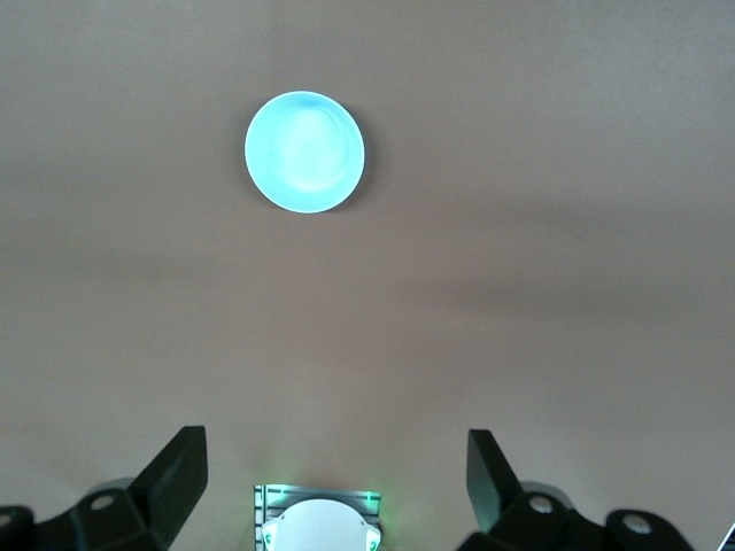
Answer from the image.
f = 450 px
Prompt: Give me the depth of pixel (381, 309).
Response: 55.7 cm.

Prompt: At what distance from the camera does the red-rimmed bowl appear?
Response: Red-rimmed bowl not found.

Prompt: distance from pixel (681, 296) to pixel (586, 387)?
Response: 16.6 cm.

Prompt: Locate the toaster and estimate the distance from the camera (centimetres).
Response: Toaster not visible.

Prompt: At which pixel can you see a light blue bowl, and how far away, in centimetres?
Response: (306, 153), 48.5 cm

